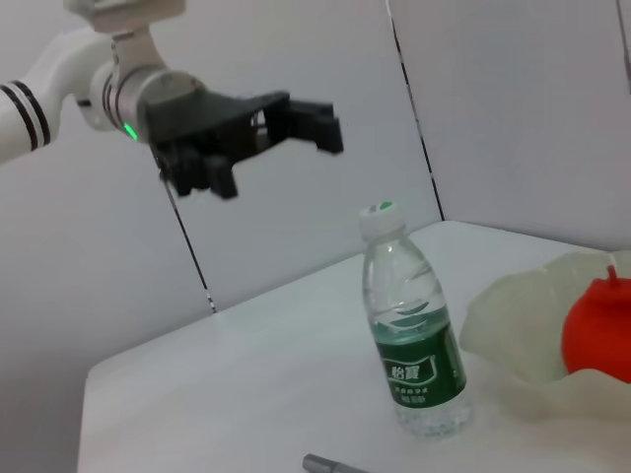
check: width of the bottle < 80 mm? yep
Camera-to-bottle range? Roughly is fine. 426 mm
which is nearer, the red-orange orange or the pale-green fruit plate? the red-orange orange
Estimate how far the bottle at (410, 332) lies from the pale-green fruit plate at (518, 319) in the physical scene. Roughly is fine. 144 mm
